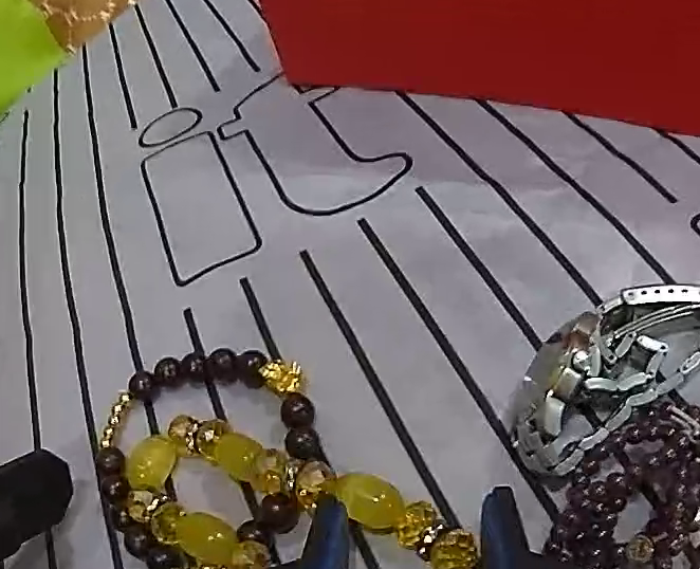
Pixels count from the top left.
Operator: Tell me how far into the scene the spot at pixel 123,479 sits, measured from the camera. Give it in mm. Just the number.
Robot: 146
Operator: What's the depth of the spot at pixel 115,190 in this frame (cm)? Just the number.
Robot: 23.2
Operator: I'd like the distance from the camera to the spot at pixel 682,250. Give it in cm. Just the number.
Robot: 14.9
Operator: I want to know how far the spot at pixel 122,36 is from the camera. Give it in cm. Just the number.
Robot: 34.2
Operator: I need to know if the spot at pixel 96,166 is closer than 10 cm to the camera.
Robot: no
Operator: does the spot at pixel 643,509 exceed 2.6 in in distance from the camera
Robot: yes
